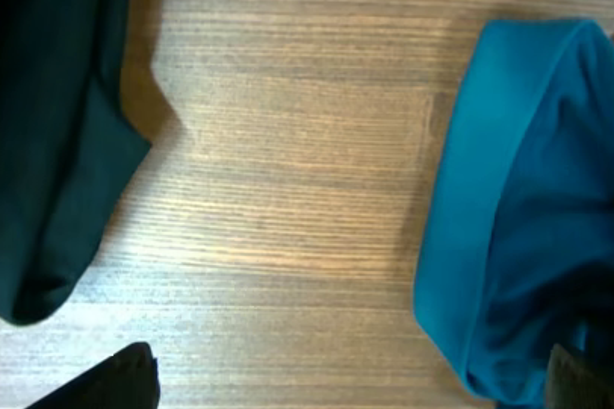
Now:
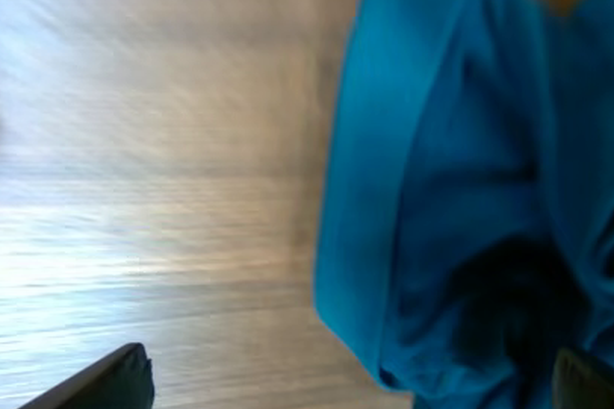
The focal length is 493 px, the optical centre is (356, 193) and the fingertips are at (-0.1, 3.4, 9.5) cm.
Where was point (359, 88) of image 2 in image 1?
[467, 123]
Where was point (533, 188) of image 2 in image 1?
out of view
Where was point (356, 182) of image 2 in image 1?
[457, 201]
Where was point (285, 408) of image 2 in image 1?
[375, 403]
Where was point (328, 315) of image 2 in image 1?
[424, 318]
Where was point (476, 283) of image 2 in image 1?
[559, 301]
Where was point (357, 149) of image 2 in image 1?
[461, 173]
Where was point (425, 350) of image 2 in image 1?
[509, 358]
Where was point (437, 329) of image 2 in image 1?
[521, 339]
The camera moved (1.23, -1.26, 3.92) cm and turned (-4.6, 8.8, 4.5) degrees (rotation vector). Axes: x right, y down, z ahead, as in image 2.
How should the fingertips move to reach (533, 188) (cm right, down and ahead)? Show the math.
Match in image 1: out of view, so can't triangulate
Estimated depth ≈ 21.8 cm
Right of the camera = (x − centre x) × depth / focal length = (533 − 356) × 21.8 / 493 = 7.8 cm
Down from the camera = (y − centre y) × depth / focal length = (188 − 193) × 21.8 / 493 = -0.2 cm
From the fingertips = (right, down, depth) − fingertips = (7.8, -0.2, 21.8) − (-0.1, 3.4, 9.5) = (7.9, -3.6, 12.3) cm
Is that point where the fingertips would close? no
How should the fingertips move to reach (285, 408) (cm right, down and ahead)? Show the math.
Match in image 1: (375, 403)
Lens distortion: small
With the camera's turn undone = (375, 403) rotated by (4.6, -8.8, -4.5) degrees = (314, 359)
Shift in y = 359 − 408 = -49 px
Pixels from centre = 359 − 193 = 166 px
Depth = (focal length × move down − pixels from centre × move ahead) / shift = (493 × (-1.26) − 166 × 3.92) / (-49) = (-621.18 − 650.72) / (-49) = -1271.9 / (-49) = 26.0 cm
Right of the camera = (x − centre x) × depth / focal length = (285 − 356) × 26.0 / 493 = -3.7 cm
Down from the camera = (y − centre y) × depth / focal length = (408 − 193) × 26.0 / 493 = 11.3 cm
From the fingertips = (right, down, depth) − fingertips = (-3.7, 11.3, 26.0) − (-0.1, 3.4, 9.5) = (-3.6, 7.9, 16.5) cm
Is that point where the fingertips would close? no
